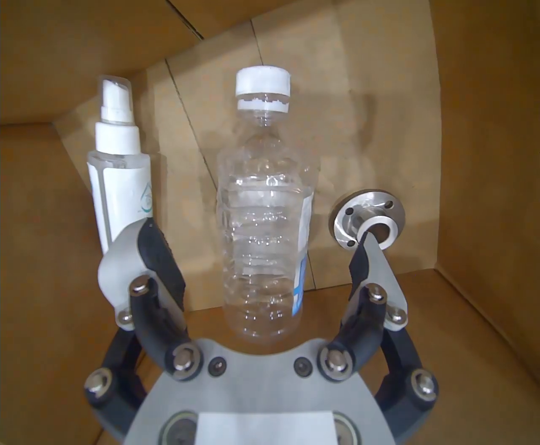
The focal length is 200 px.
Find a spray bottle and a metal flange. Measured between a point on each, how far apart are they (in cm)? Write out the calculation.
Spray bottle: at (120, 177), depth ≈ 13.2 cm
Metal flange: at (369, 221), depth ≈ 15.6 cm
Gap across the image ≈ 18.1 cm
Depth gap = 15.6 − 13.2 = 2.4 cm
Distance = √(gap across the image² + depth gap²) = √(18.1² + 2.4²) = 18.3 cm
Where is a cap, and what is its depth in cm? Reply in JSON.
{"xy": [263, 90], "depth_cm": 10.4}
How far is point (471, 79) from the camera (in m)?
0.10
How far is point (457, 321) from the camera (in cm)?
13.4
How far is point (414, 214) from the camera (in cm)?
16.4
